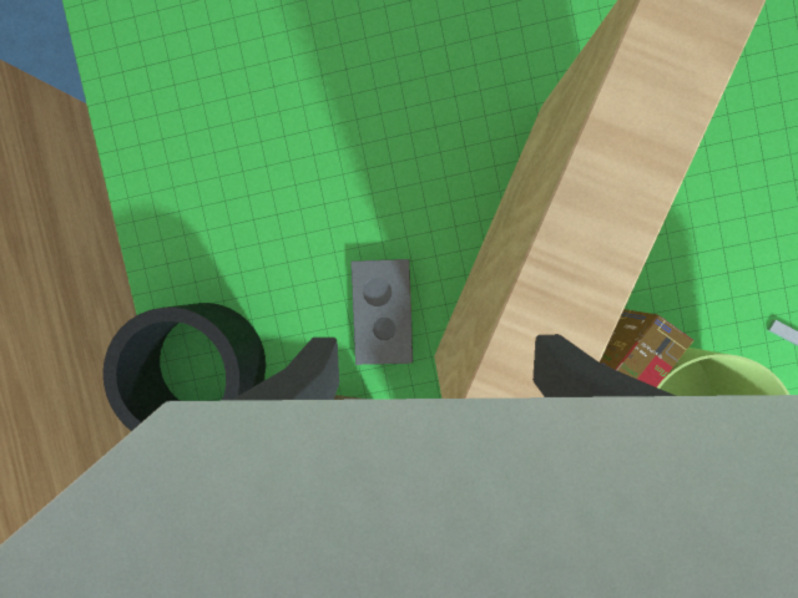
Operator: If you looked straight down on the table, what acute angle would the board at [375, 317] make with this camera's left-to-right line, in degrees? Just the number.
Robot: 88
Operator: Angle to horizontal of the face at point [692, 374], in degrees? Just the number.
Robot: 0
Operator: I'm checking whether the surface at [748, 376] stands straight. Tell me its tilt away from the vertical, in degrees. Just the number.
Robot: 3
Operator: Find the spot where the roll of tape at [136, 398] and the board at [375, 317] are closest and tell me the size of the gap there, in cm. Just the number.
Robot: 7.2
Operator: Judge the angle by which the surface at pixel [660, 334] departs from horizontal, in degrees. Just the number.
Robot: 0
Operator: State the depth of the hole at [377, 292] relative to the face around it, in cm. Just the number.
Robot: 0.4
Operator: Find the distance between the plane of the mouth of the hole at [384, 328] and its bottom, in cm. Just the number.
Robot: 0.5
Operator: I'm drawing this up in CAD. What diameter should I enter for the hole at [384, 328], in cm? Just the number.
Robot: 1.7
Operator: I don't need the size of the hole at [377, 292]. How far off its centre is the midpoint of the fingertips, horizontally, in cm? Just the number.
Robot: 3.9
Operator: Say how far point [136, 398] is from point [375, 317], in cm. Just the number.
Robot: 17.9
